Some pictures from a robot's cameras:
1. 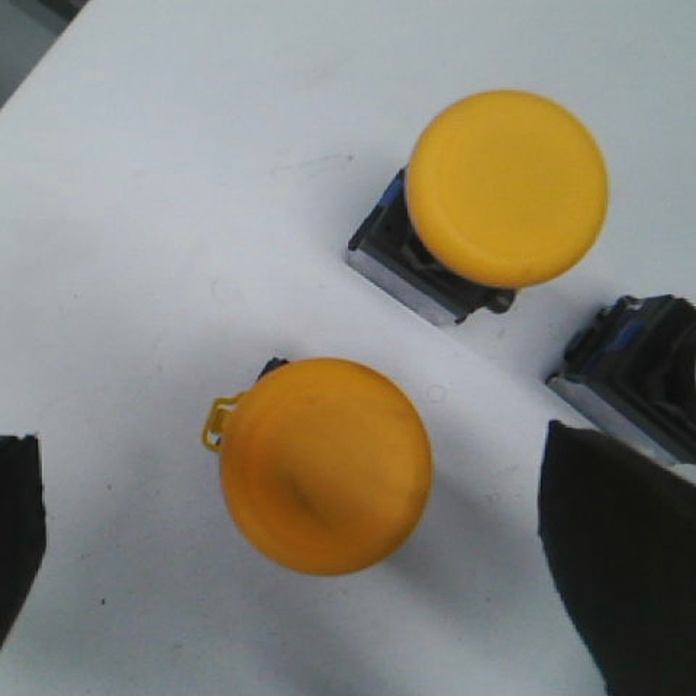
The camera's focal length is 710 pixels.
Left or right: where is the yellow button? Right
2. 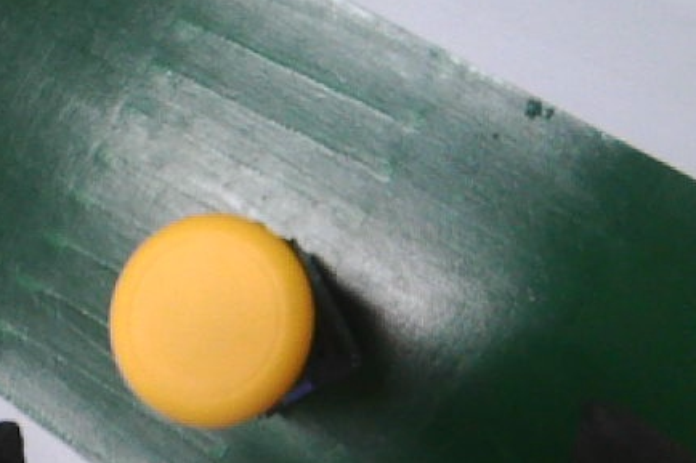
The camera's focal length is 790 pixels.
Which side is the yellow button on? Left
